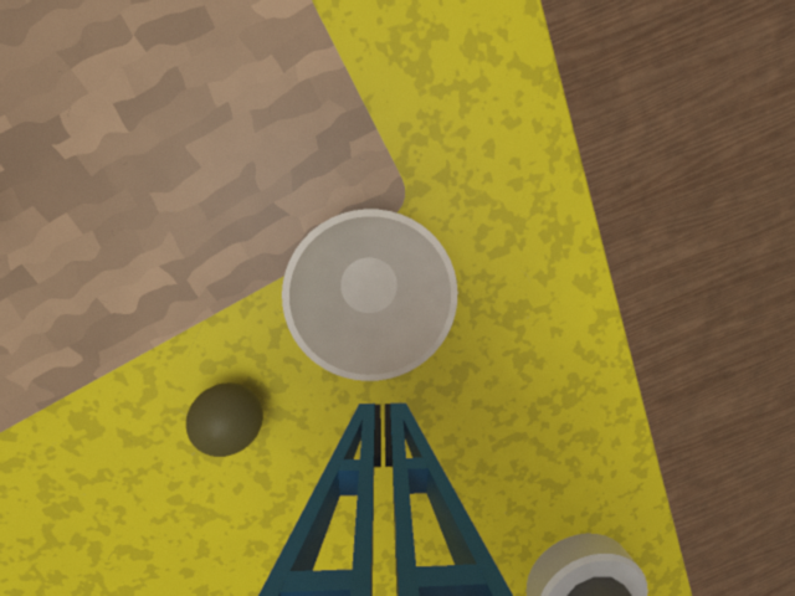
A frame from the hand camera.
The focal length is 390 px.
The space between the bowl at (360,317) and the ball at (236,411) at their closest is 0.054 meters.
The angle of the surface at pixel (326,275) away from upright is 33 degrees.
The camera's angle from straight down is 13 degrees.
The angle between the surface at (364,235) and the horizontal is 58 degrees.
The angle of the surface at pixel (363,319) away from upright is 35 degrees.
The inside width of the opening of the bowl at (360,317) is 0.085 meters.
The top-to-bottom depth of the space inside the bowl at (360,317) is 0.040 meters.
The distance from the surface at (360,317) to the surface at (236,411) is 0.089 meters.
